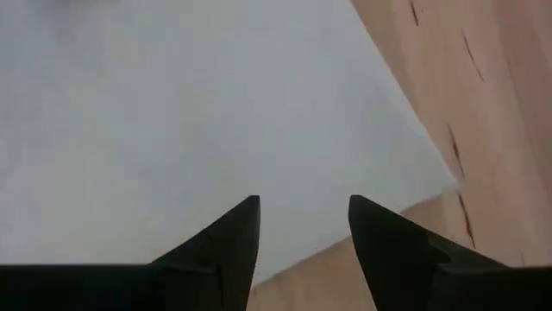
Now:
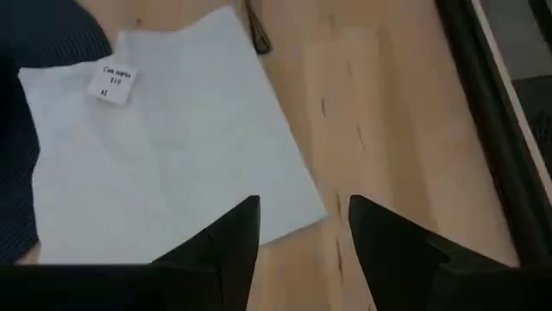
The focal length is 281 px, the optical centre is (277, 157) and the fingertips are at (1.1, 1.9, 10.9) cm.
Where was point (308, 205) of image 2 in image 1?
[421, 165]
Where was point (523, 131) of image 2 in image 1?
out of view
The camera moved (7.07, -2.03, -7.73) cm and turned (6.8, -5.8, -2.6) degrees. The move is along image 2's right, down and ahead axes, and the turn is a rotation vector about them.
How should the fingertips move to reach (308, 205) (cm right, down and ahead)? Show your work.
Match in image 1: (421, 165)
Lens distortion: small
Corrected for the turn = (421, 165) rotated by (-6.8, 5.8, 2.6) degrees = (460, 208)
Shift in x = 460 - 308 = 152 px
Pixels from centre = 460 - 277 = 183 px
Depth = (focal length × move right - pixels from centre × move ahead) / shift = (281 × 7.07 - 183 × (-7.73)) / 152 = (1986.67 - (-1414.59)) / 152 = 3401.26 / 152 = 22.4 cm
Right of the camera = (x - centre x) × depth / focal length = (308 - 277) × 22.4 / 281 = 2.5 cm
Down from the camera = (y - centre y) × depth / focal length = (205 - 157) × 22.4 / 281 = 3.8 cm
From the fingertips = (right, down, depth) - fingertips = (2.5, 3.8, 22.4) - (1.1, 1.9, 10.9) = (1.4, 1.9, 11.5) cm
Is that point where the fingertips would close? no
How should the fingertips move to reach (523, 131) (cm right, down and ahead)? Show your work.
Match in image 1: out of view, so can't triangulate
Depth ≈ 22.2 cm
Right of the camera ≈ 19.6 cm
Down from the camera ≈ -2.1 cm
From the fingertips = (right, down, depth) - fingertips = (19.6, -2.1, 22.2) - (1.1, 1.9, 10.9) = (18.5, -4.0, 11.3) cm
Is that point where the fingertips would close? no
